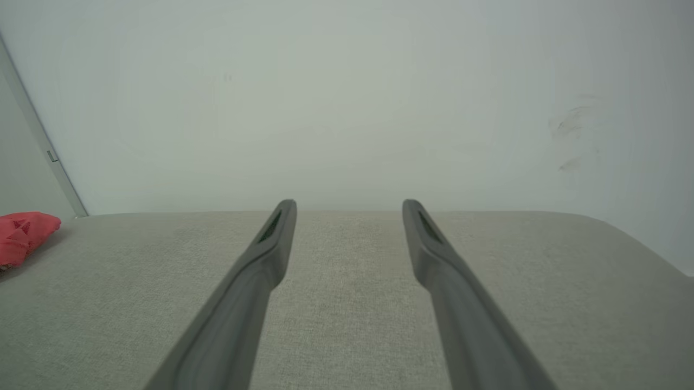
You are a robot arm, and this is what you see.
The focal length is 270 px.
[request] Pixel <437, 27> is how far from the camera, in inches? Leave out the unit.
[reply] 20.0
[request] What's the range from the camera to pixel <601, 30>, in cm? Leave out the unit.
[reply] 46.7
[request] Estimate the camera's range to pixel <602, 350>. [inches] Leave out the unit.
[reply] 8.2
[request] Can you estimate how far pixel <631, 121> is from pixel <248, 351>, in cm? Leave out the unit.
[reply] 78.4
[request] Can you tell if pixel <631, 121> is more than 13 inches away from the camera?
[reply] yep
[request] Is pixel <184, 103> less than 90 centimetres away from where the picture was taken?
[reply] yep
